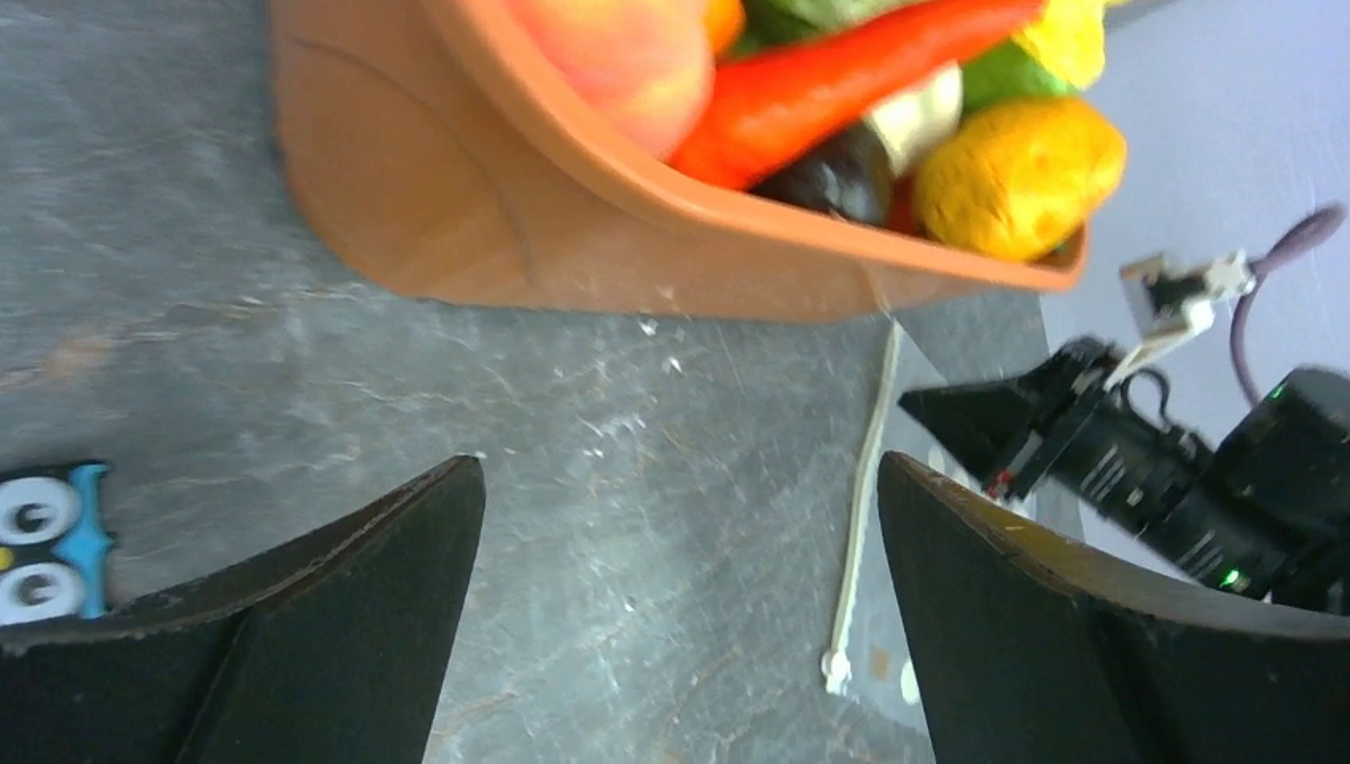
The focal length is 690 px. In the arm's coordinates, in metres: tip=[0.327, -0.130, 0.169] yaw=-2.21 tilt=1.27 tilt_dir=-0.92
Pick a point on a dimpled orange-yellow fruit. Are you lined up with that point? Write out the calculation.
Dimpled orange-yellow fruit: pixel (1014, 182)
Where the gripper would land if it went straight down: (405, 519)
Gap right in the image ~ 0.151 m
Gap up in the image ~ 0.124 m
Image right, in the arm's axes = (cos(yaw), sin(yaw)) = (cos(-2.21), sin(-2.21)) = (-0.597, -0.803)
Image up, in the arm's axes = (-sin(yaw), cos(yaw)) = (0.803, -0.597)
Move = gap right * image right + gap up * image up = 0.151 * (-0.597, -0.803) + 0.124 * (0.803, -0.597) = (0.009, -0.195) m
Target = tip + move = (0.327, -0.130) + (0.009, -0.195) = (0.336, -0.325) m
Length of the move = sqrt(0.009**2 + (-0.195)**2) = 0.195 m
Lined up (within 0.02 m)? 0.195 >= 0.02, so no
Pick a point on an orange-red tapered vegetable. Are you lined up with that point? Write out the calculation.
Orange-red tapered vegetable: pixel (795, 91)
Where the gripper would land if it went straight down: (405, 519)
Gap right in the image ~ 0.045 m
Gap up in the image ~ 0.121 m
Image right, in the arm's axes = (cos(yaw), sin(yaw)) = (cos(-2.21), sin(-2.21)) = (-0.597, -0.803)
Image up, in the arm's axes = (-sin(yaw), cos(yaw)) = (0.803, -0.597)
Move = gap right * image right + gap up * image up = 0.045 * (-0.597, -0.803) + 0.121 * (0.803, -0.597) = (0.070, -0.108) m
Target = tip + move = (0.327, -0.130) + (0.070, -0.108) = (0.397, -0.238) m
Length of the move = sqrt(0.070**2 + (-0.108)**2) = 0.129 m
Lined up (within 0.02 m)? 0.129 >= 0.02, so no
